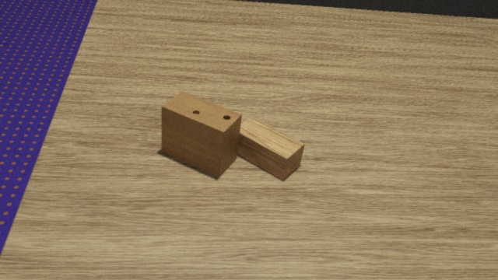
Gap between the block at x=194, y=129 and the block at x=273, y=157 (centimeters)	0.7
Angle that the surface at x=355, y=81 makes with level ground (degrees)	0
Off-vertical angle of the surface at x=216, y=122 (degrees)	90
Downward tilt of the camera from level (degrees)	37
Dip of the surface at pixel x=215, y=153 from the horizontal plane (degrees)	90
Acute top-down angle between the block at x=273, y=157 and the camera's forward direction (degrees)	58
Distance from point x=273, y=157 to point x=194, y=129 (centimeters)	10.3
